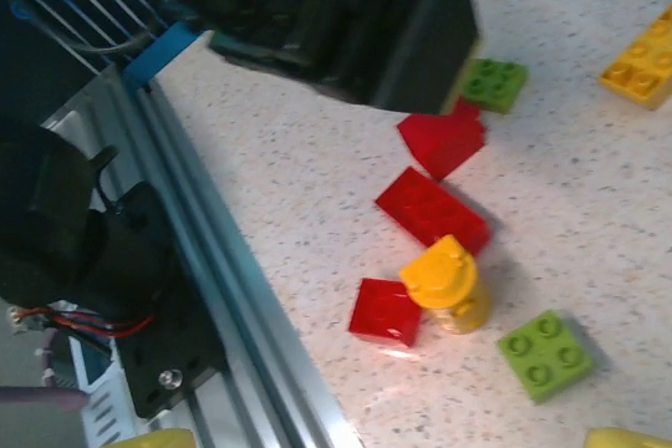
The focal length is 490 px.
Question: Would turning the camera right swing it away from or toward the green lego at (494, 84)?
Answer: toward

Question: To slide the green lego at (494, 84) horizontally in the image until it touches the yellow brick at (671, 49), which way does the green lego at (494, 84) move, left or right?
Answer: right

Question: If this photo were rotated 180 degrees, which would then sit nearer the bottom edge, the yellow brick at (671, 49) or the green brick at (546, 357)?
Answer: the yellow brick

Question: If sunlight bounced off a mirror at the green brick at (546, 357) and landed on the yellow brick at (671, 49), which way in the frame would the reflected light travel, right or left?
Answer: right

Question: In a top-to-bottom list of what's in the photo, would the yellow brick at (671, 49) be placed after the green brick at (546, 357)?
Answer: no

